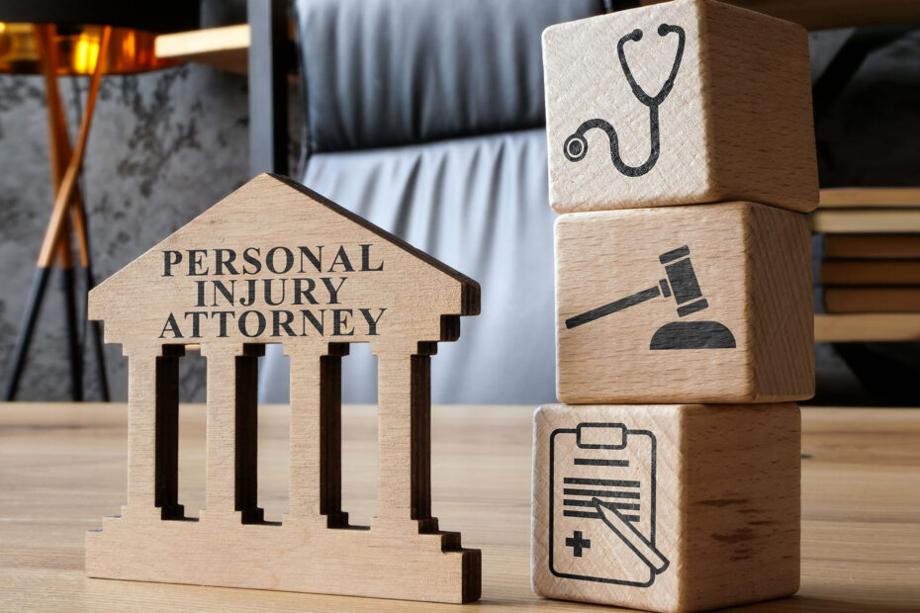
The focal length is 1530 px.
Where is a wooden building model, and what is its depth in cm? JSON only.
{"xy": [315, 322], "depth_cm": 30.1}
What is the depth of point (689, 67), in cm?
29.8
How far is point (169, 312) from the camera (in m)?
0.312
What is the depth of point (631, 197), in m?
0.304
